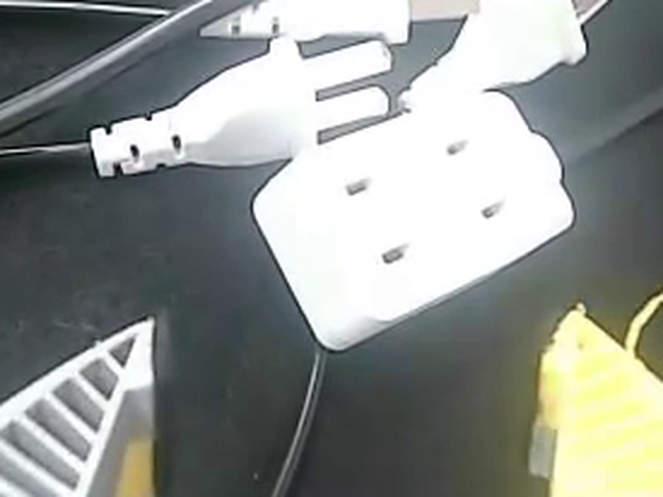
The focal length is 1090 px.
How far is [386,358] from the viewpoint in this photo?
0.19m

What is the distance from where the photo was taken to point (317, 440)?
0.594 feet

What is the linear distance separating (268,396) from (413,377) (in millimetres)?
25

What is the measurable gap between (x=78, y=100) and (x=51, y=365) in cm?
4.9

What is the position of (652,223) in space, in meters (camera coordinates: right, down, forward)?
(0.061, -0.005, 0.212)

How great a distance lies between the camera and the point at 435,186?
17.7 cm

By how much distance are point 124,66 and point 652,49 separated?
4.33 inches

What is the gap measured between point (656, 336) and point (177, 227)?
3.47 inches

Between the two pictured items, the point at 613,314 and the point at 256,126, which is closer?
the point at 256,126

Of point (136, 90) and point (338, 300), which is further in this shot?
point (136, 90)

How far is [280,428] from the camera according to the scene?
180 mm

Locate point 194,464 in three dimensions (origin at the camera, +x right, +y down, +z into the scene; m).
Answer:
(-0.022, 0.034, 0.175)

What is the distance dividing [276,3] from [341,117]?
2.7cm

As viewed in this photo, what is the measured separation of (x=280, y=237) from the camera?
0.17 meters

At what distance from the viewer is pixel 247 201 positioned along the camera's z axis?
0.636 ft

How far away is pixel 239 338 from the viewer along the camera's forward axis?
184mm

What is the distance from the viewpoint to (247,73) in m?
0.18

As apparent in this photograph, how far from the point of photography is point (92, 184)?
0.19 m

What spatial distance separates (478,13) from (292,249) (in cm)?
6.4

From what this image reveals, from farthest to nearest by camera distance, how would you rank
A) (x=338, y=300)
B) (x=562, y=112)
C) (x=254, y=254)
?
(x=562, y=112)
(x=254, y=254)
(x=338, y=300)

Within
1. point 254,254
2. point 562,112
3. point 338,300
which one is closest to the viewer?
point 338,300

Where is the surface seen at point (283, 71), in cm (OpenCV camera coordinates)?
(-0.8, -3.0, 18.2)
